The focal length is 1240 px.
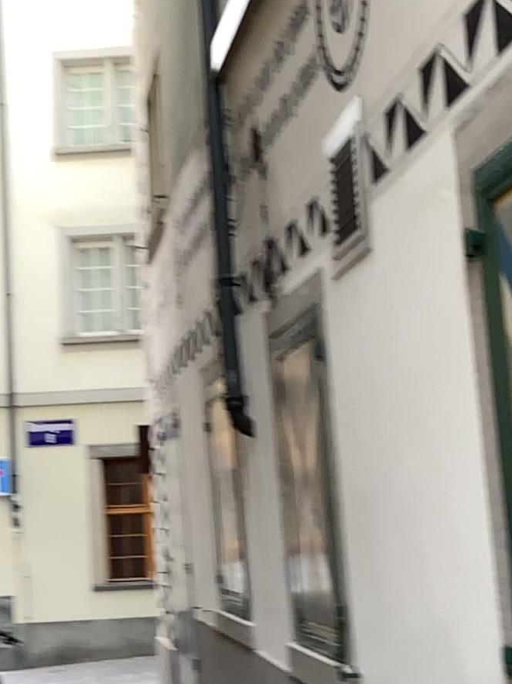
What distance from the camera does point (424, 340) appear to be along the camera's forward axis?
153 inches

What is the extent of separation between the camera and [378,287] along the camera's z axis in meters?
4.26

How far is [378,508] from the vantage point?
439 cm

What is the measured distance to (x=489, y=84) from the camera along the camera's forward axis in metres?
3.22

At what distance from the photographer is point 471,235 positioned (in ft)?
10.8

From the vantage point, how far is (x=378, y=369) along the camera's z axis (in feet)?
14.1

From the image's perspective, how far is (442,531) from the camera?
148 inches
